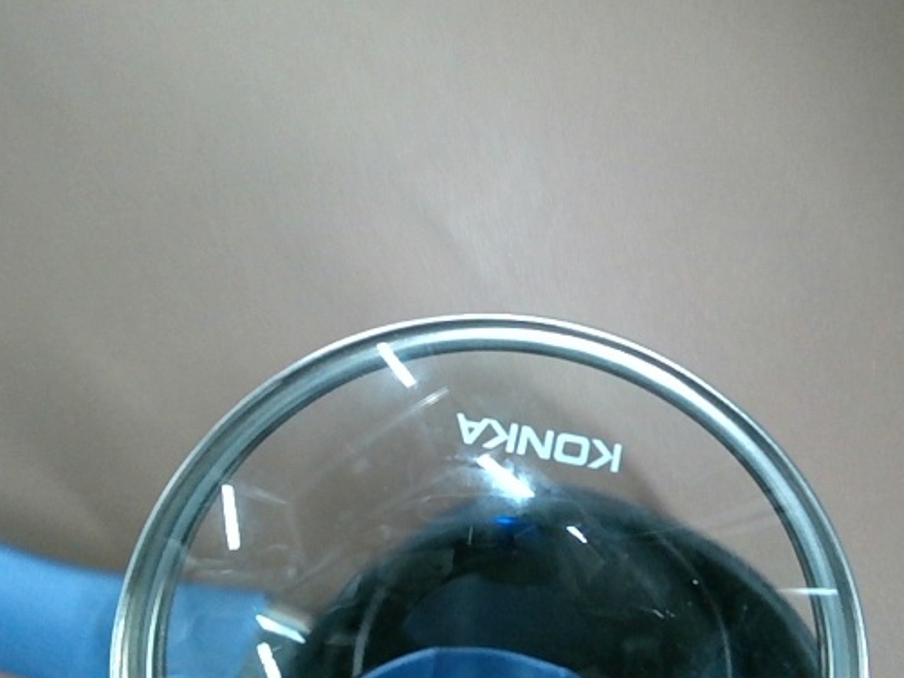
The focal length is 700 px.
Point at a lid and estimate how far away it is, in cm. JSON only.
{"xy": [522, 485], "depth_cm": 16.5}
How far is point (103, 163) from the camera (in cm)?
26.5
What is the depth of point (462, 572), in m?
0.16
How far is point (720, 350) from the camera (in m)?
0.28
